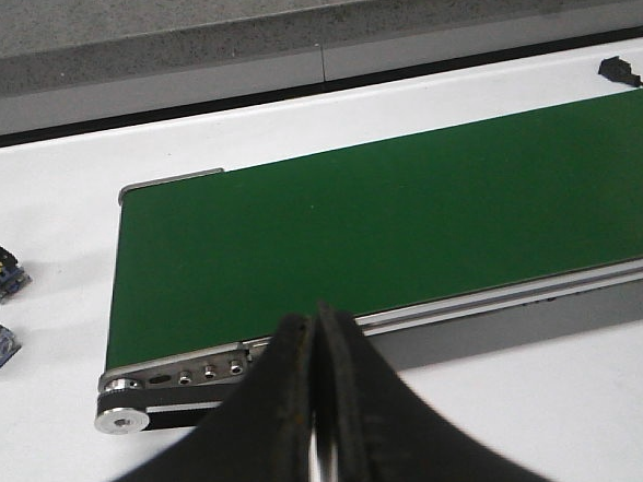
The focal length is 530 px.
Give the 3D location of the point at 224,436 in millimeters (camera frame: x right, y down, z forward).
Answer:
(-13, 25, 70)

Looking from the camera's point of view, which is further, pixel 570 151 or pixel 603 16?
pixel 603 16

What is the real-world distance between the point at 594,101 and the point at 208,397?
354 millimetres

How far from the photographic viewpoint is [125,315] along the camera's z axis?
32.1cm

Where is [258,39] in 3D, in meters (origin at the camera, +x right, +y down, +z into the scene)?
(-0.062, -0.198, 0.524)

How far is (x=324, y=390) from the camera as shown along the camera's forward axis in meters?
0.10

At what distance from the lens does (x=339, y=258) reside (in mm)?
336

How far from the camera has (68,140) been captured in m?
0.56

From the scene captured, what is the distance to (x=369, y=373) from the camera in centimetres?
9.0

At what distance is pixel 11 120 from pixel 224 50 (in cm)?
23.6

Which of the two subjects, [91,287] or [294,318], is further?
[91,287]

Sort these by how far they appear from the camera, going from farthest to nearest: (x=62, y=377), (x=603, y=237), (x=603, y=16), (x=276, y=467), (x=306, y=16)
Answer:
(x=603, y=16)
(x=306, y=16)
(x=62, y=377)
(x=603, y=237)
(x=276, y=467)

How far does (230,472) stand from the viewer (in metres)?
0.06

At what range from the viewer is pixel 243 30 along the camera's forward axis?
513mm

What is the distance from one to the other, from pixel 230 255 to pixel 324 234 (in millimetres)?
63

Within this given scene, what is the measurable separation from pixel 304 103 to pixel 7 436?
15.64 inches

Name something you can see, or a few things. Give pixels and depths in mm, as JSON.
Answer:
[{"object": "green conveyor belt", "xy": [377, 227], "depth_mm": 350}]

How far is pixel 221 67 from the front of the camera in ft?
1.78
